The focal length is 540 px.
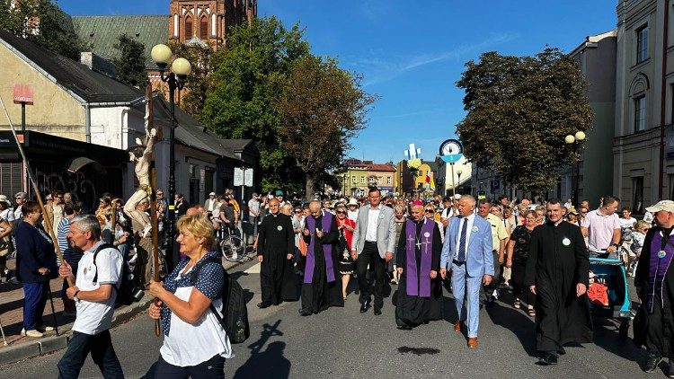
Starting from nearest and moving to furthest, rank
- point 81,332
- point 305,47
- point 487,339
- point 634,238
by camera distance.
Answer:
point 81,332 < point 487,339 < point 634,238 < point 305,47

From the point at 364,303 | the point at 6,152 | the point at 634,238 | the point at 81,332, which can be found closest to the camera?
the point at 81,332

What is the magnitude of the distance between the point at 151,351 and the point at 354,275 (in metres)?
4.96

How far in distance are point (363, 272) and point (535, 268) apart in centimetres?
301

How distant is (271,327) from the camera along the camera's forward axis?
7.48 metres

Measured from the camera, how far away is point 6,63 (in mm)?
19812

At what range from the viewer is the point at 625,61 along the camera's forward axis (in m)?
29.6

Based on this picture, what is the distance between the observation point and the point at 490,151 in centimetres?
2850

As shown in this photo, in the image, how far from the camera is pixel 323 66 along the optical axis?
120 feet

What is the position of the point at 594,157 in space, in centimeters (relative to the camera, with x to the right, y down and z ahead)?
(1702, -211, 3556)

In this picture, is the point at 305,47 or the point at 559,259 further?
the point at 305,47

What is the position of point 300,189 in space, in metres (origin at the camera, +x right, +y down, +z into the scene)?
(-2.88, -0.04, 42.59)

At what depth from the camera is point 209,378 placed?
327 centimetres

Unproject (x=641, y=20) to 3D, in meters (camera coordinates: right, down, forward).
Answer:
(15.80, -8.80, 27.94)

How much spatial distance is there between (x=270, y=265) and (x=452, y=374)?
14.0ft

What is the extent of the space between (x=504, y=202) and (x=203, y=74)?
4106cm

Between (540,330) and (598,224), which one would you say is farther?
(598,224)

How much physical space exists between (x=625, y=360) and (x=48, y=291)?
6878 mm

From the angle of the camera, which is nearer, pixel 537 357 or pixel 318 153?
pixel 537 357

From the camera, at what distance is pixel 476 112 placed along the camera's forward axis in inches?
1246

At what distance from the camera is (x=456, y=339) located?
22.4 ft

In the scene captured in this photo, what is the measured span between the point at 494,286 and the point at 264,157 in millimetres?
31178

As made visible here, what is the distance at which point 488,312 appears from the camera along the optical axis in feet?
28.1
